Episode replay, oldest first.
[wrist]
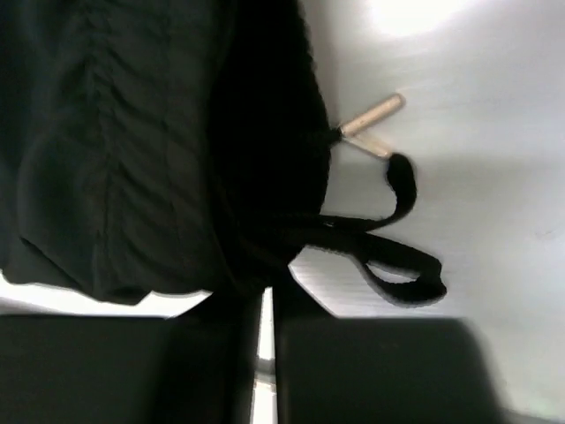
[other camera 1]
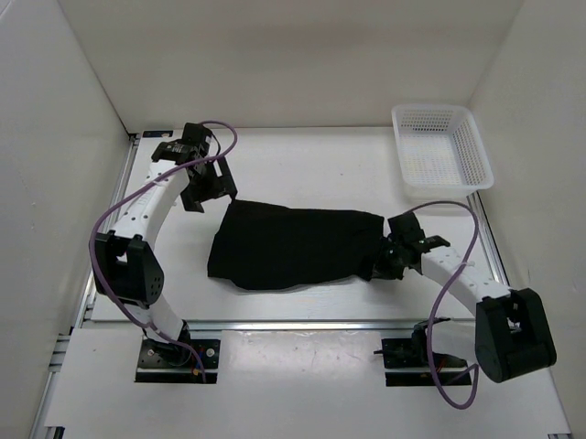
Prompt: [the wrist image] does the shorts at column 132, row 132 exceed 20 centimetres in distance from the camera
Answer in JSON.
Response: {"result": false}

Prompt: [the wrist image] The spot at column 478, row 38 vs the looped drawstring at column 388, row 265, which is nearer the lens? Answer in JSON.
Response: {"result": "spot at column 478, row 38"}

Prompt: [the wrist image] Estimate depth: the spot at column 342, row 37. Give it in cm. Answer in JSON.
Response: {"result_cm": 10.2}

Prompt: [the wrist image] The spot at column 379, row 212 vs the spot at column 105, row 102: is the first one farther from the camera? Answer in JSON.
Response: {"result": true}

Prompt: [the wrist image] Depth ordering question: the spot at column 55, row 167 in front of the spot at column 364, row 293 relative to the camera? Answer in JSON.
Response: {"result": true}

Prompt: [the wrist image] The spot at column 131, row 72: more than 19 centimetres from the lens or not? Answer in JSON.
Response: {"result": false}

